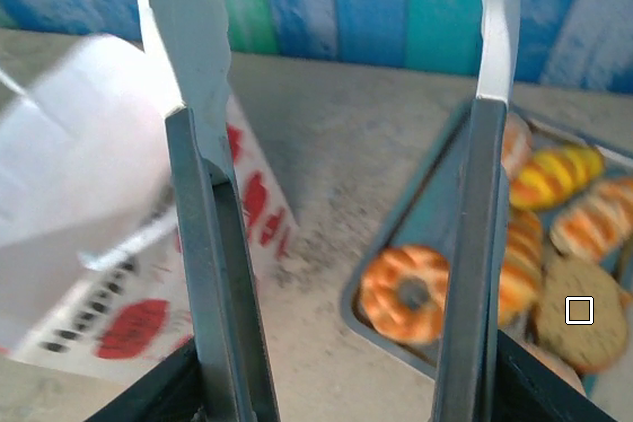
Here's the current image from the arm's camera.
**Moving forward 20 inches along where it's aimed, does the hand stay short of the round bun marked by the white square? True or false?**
false

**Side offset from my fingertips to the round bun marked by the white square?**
right 9.1 inches

